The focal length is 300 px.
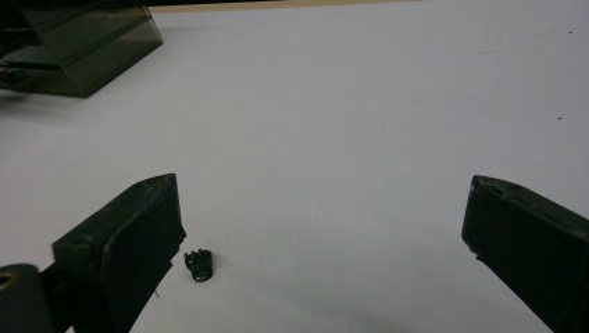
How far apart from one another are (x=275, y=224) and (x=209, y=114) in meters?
0.13

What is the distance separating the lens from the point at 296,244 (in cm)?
15.7

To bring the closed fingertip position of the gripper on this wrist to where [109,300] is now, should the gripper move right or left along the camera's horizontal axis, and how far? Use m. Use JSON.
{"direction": "left", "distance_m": 0.045}

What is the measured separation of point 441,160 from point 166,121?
0.22 meters

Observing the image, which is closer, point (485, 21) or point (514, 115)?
point (514, 115)

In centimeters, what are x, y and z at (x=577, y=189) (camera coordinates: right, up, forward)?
(14.3, -1.2, 15.2)

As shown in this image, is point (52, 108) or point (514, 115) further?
point (52, 108)

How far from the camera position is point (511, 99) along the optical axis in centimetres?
20.6

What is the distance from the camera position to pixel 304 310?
0.13 meters

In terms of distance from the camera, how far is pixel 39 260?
178 mm

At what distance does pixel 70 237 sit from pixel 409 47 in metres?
0.29

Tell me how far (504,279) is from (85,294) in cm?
9.8

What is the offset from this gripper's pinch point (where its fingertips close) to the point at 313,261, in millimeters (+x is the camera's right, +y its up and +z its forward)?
(1, -41, 37)

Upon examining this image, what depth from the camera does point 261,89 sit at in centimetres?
27.0

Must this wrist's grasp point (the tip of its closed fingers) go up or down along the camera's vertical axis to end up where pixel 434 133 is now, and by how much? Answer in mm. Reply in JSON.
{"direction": "up", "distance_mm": 27}

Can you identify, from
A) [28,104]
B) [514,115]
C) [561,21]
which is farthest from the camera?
[28,104]

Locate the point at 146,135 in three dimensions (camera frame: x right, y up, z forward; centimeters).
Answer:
(-12.3, 2.6, 25.0)

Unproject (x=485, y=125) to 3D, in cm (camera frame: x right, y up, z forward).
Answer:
(12.3, 2.6, 19.3)

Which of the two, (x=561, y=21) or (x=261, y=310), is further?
(x=561, y=21)

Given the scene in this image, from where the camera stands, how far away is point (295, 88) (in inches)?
10.31

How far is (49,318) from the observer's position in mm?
52

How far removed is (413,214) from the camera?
6.23 inches

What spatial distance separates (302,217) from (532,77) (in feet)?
0.66

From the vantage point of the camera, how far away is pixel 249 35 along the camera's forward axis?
0.36m

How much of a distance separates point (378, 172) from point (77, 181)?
0.22 metres

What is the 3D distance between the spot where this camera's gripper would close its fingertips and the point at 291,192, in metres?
0.07

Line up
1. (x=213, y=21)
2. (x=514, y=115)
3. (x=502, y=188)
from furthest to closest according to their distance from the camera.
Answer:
(x=213, y=21)
(x=514, y=115)
(x=502, y=188)
